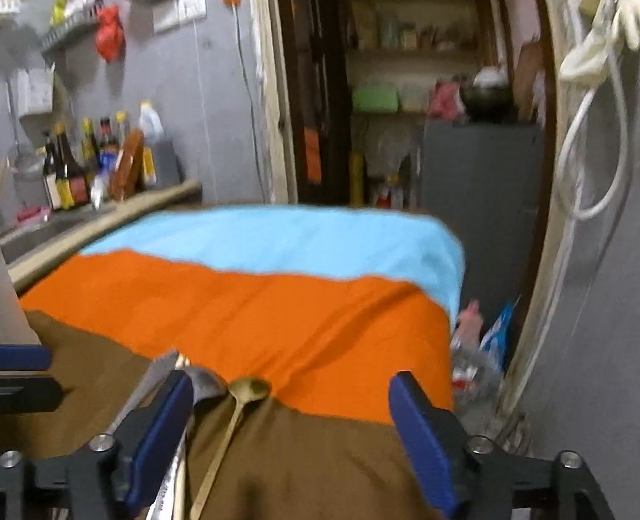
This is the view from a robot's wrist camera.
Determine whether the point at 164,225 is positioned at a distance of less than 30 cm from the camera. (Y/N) N
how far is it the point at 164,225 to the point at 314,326 Roughly 33 cm in a straight line.
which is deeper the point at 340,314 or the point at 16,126 That would be the point at 16,126.
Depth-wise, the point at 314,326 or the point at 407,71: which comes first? I'd say the point at 314,326.
